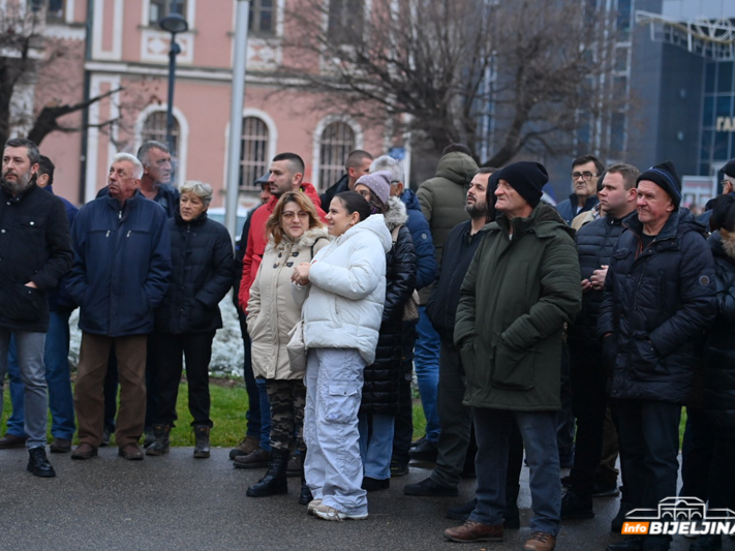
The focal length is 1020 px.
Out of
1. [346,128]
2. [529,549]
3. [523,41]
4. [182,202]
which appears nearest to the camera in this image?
[529,549]

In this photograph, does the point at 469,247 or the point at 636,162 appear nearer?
the point at 469,247

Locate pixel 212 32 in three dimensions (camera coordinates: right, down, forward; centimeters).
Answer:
(-541, -848, 3546)

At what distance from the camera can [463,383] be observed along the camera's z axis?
6842 millimetres

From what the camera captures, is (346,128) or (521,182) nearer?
(521,182)

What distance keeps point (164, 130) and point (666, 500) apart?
31.2 m

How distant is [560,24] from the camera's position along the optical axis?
25.5 metres

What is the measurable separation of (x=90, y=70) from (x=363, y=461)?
99.5 ft

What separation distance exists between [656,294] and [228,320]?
315 inches

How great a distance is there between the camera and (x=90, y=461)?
751 centimetres

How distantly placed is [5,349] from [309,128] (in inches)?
1133

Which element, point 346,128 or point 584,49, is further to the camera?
point 346,128

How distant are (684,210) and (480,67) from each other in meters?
20.8

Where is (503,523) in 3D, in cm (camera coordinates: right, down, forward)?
(83, 151, 622)

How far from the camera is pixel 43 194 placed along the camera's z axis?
735 cm

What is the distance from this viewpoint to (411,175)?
1514 inches

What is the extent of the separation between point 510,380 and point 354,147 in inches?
1133

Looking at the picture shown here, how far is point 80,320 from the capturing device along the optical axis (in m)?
7.79

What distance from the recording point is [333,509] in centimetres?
626

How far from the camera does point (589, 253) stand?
6.38 m

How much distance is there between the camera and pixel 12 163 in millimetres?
7164

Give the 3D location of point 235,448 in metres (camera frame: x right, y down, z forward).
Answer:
(-1.05, 1.37, 8.04)

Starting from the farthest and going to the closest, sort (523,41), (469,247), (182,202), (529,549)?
(523,41) → (182,202) → (469,247) → (529,549)
